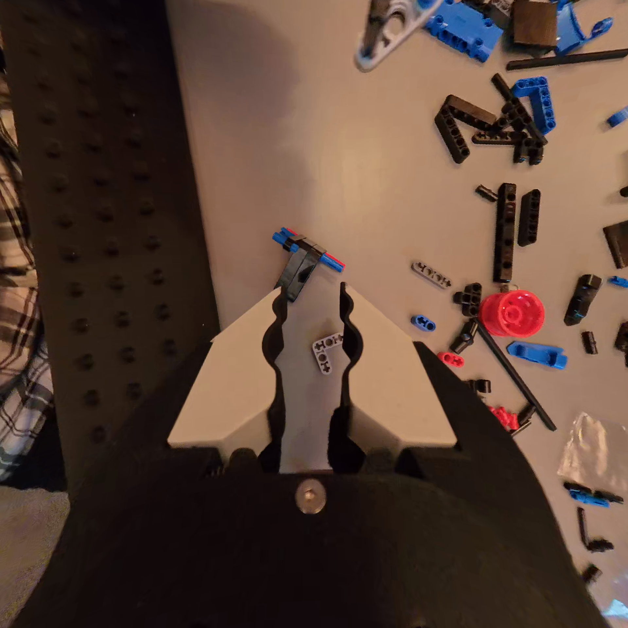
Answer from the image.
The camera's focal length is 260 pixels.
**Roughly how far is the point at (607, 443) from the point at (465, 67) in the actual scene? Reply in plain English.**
The distance from the point at (607, 443) to the point at (465, 67) is 290 mm.

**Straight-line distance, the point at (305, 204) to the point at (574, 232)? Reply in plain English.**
The distance separating the point at (305, 204) and the point at (574, 232) is roughly 198 mm.

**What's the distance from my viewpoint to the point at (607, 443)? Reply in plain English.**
The depth at the point at (607, 443) is 186 mm.

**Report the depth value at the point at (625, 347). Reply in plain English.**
The point at (625, 347) is at a depth of 187 mm.

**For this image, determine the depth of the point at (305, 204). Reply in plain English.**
From the viewpoint of this photo, the point at (305, 204) is 186 mm away.

